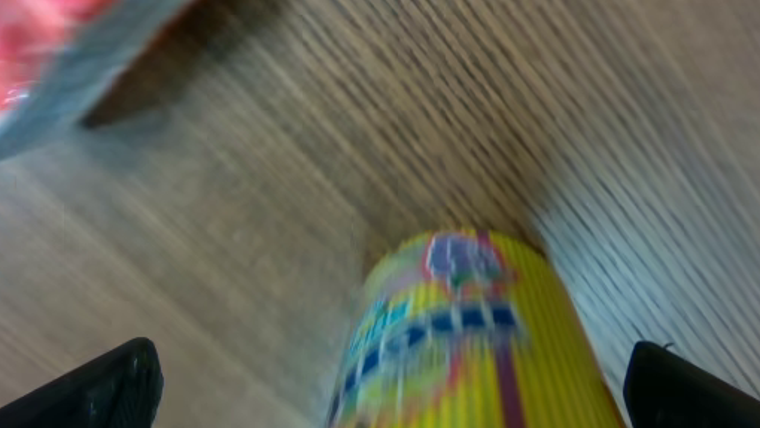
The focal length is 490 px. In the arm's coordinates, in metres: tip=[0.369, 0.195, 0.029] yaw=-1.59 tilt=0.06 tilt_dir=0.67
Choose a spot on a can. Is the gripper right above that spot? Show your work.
Can: pixel (468, 381)
Where the gripper would land: (393, 344)
Error right in the image: about 0.014 m
Error up in the image: about 0.010 m, ignoring height (the point only appears below the landing spot because of the viewpoint)
Image right, in the arm's axes = (cos(yaw), sin(yaw)) = (cos(-1.59), sin(-1.59)) = (-0.019, -1.000)
Image up, in the arm's axes = (-sin(yaw), cos(yaw)) = (1.000, -0.019)
Move = error right * image right + error up * image up = 0.014 * (-0.019, -1.000) + 0.010 * (1.000, -0.019) = (0.010, -0.014) m
Goal = tip + move = (0.369, 0.195) + (0.010, -0.014) = (0.379, 0.181) m
Distance to move = sqrt(0.010^2 + (-0.014)^2) = 0.017 m
Lined up (within 0.02 m)? 0.017 < 0.02, so yes
